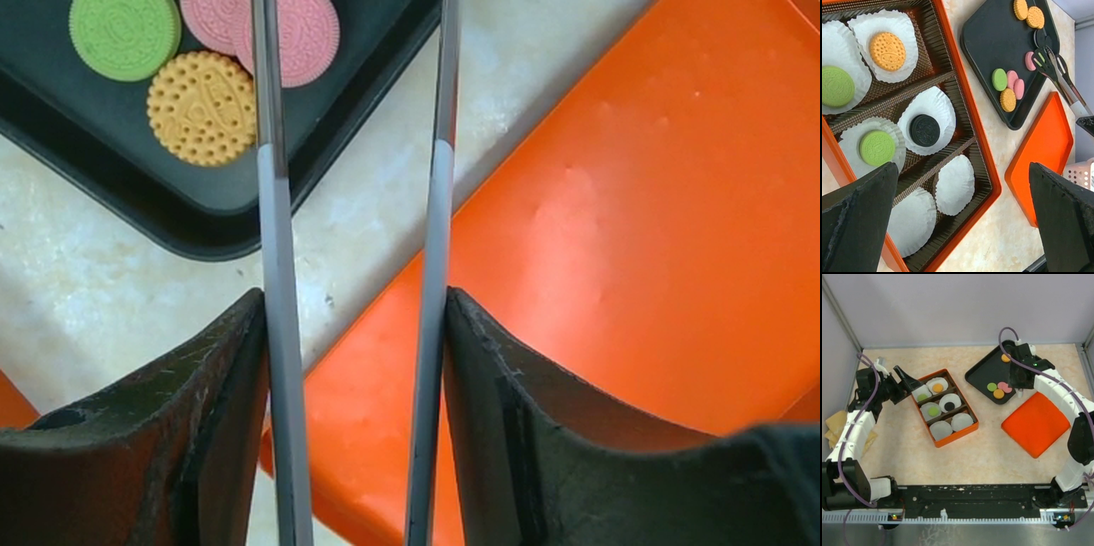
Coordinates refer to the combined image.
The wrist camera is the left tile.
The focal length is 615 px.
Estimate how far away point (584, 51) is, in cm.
27.2
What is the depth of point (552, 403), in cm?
8.0
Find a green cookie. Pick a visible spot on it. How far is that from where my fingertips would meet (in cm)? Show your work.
Where the fingertips would meet: at (358, 300), depth ≈ 14.9 cm
Green cookie: at (123, 25), depth ≈ 25.4 cm
Ahead = object depth - fingertip depth = 25.4 - 14.9 = 10.5 cm
Right of the fingertips ≈ -10.1 cm
Down from the fingertips ≈ -10.1 cm
Total distance = √(ahead² + right² + down²) = √(10.5² + (-10.1)² + (-10.1)²) = 17.7 cm
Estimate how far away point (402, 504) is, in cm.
31.3
